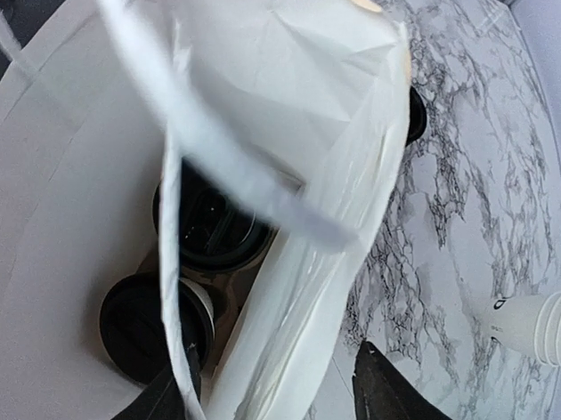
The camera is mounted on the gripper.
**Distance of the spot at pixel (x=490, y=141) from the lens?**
Around 15.4 inches

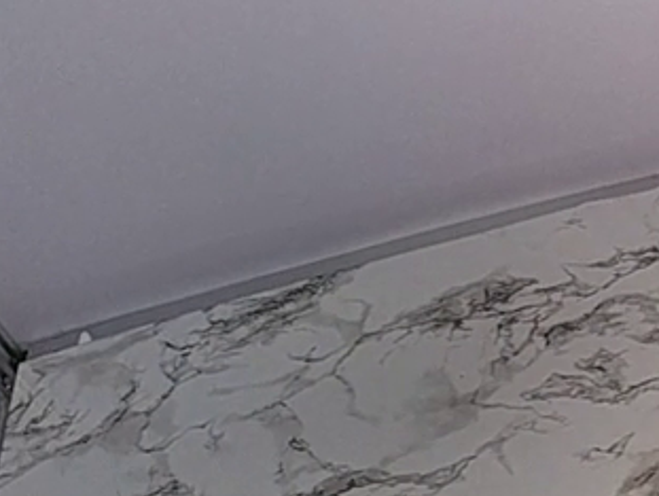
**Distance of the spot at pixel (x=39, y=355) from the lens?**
Around 23.9 inches

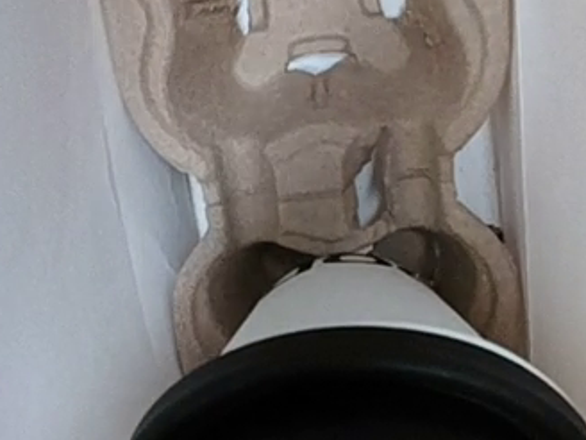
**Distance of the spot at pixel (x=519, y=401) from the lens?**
Around 3.0 inches

